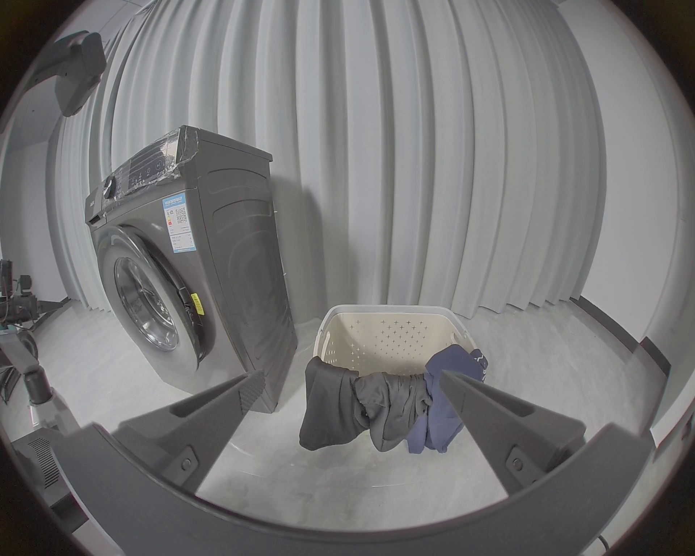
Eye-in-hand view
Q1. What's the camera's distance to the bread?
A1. Can't see any bread

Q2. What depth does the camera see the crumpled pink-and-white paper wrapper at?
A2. No crumpled pink-and-white paper wrapper in view

